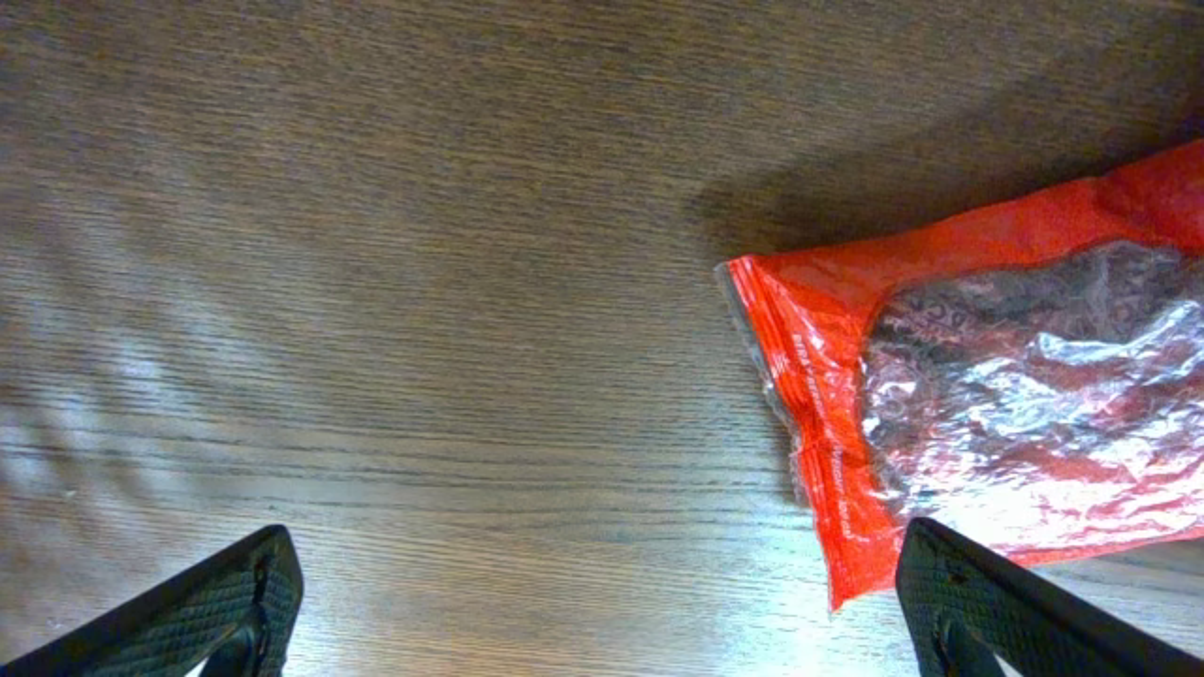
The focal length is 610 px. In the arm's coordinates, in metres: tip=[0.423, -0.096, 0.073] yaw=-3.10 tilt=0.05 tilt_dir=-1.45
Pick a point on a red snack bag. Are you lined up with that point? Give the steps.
Red snack bag: pixel (981, 341)
Going straight down, the gripper lands at: (601, 345)
Gap right in the image ≈ 0.080 m
Gap up in the image ≈ 0.019 m
Image right, in the arm's axes = (cos(yaw), sin(yaw)) = (cos(-3.10), sin(-3.10)) = (-0.999, -0.042)
Image up, in the arm's axes = (-sin(yaw), cos(yaw)) = (0.042, -0.999)
Move = gap right * image right + gap up * image up = 0.080 * (-0.999, -0.042) + 0.019 * (0.042, -0.999) = (-0.079, -0.022) m
Target = tip + move = (0.423, -0.096) + (-0.079, -0.022) = (0.344, -0.118) m
Distance to move = sqrt((-0.079)^2 + (-0.022)^2) = 0.082 m
Lined up (within 0.02 m)? 0.082 >= 0.02, so no
